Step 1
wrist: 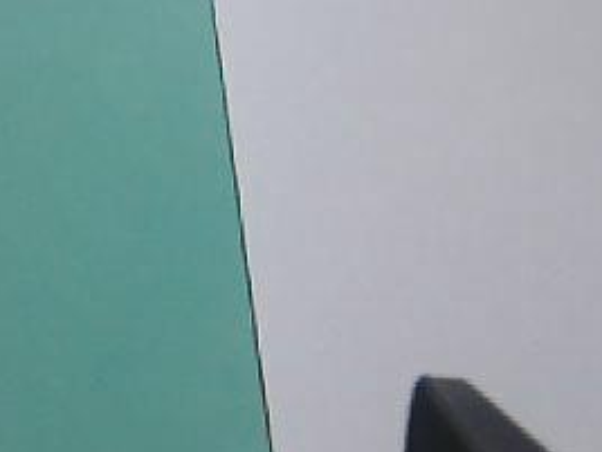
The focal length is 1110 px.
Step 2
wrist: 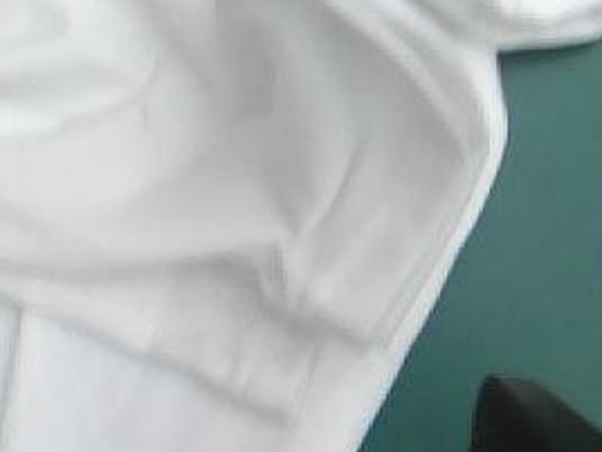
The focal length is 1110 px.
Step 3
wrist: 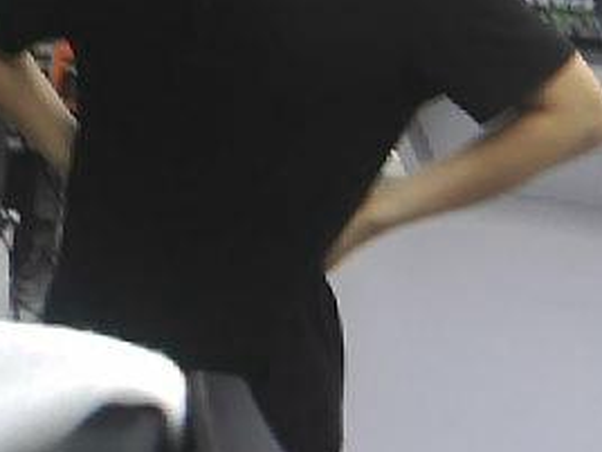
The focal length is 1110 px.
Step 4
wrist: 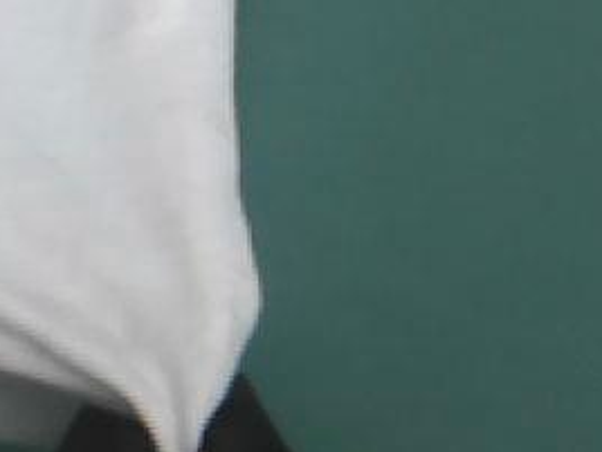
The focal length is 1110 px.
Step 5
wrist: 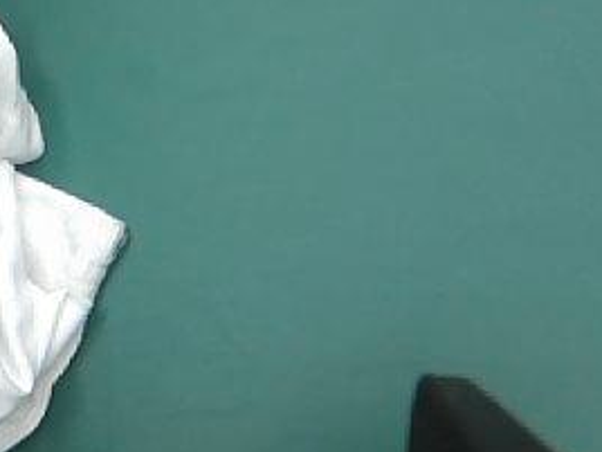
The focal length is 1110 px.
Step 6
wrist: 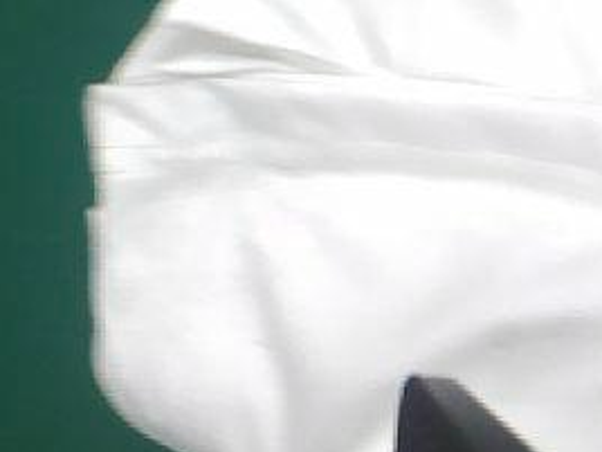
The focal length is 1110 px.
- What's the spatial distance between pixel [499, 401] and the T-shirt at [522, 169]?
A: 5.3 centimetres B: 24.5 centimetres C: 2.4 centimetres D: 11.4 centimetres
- A
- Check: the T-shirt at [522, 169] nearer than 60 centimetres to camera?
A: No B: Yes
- B
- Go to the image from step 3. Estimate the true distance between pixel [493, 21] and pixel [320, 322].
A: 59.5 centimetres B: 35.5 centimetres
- B
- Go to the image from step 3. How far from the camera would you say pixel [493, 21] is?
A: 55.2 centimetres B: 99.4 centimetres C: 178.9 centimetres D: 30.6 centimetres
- B
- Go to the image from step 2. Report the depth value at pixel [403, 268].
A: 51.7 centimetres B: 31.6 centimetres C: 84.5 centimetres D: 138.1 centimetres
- B
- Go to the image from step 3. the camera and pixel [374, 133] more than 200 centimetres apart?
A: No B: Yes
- A
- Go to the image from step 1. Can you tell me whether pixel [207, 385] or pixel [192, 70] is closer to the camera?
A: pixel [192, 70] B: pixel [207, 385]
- B
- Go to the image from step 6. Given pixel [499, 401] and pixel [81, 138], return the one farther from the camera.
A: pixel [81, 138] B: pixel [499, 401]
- A
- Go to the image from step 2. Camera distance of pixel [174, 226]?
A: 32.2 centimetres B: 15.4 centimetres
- A
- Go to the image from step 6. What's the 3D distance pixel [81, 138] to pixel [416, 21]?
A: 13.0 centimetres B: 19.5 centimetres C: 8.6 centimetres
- A
